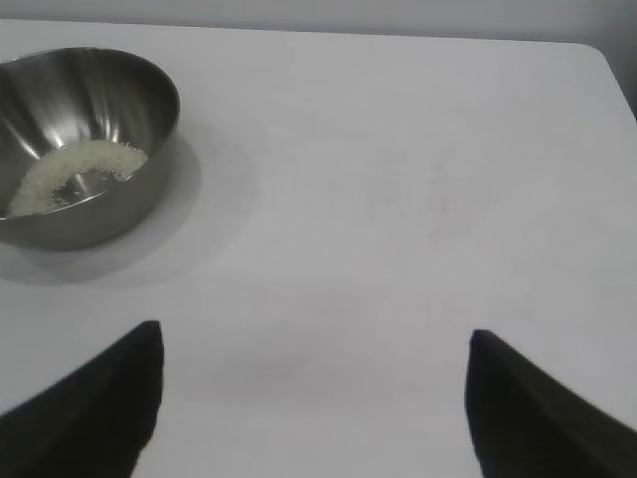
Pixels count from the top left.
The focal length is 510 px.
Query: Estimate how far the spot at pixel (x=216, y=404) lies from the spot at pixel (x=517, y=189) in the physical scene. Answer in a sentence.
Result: It's about 30.3 centimeters.
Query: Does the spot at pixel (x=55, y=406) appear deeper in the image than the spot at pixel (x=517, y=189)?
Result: no
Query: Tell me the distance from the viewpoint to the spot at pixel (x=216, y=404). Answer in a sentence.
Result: That's 32.8 centimeters.
